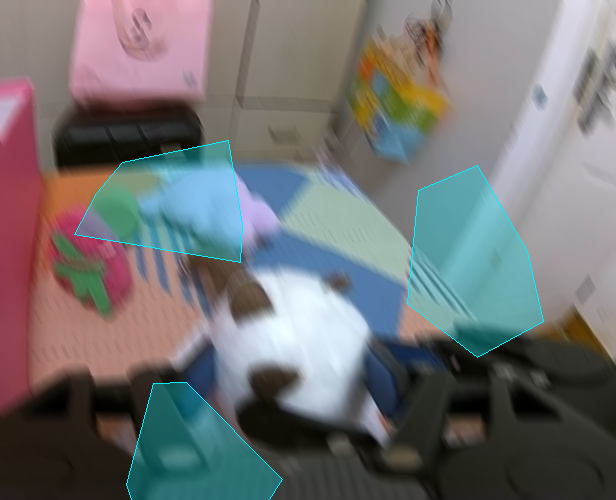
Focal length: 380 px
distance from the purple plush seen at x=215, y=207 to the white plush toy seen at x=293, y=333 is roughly 168 millimetres
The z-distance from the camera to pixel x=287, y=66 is 1042 millimetres.
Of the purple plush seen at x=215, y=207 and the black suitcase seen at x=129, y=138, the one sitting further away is the black suitcase.
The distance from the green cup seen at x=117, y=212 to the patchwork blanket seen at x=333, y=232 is 193 millimetres.
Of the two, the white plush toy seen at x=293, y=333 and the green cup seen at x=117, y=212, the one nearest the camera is the white plush toy.
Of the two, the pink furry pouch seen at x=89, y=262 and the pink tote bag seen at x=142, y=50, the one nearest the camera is the pink furry pouch.
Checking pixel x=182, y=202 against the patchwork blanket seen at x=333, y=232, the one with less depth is pixel x=182, y=202.
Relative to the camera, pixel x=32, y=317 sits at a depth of 193 millimetres.
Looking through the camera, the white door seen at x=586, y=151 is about 707 millimetres away.
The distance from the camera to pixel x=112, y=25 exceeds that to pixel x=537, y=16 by 130 millimetres.
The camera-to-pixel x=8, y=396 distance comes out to 118 millimetres.
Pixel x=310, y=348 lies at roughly 139 millimetres from the camera.
